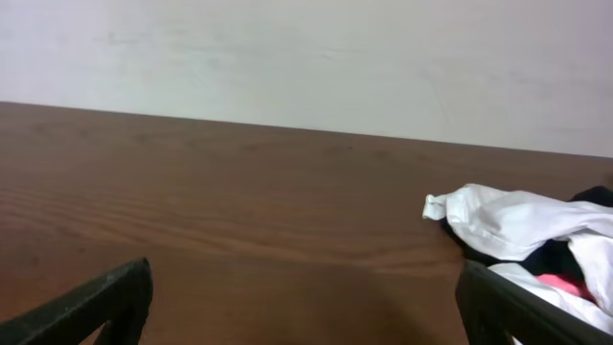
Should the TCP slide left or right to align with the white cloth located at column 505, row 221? To bring the tool in line with the white cloth located at column 505, row 221, nudge it right.
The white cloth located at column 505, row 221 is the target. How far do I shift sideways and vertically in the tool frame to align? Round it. To line the gripper up with the white cloth located at column 505, row 221 in its own frame, it should move 0.19 m right and 0.10 m down.
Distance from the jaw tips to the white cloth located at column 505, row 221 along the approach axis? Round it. The white cloth located at column 505, row 221 lies ahead of the gripper tips, along the gripper axis, by 0.18 m.
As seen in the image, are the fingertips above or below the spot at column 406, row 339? In the image, the fingertips are above the spot at column 406, row 339.
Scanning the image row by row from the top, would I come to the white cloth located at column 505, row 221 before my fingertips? Yes.
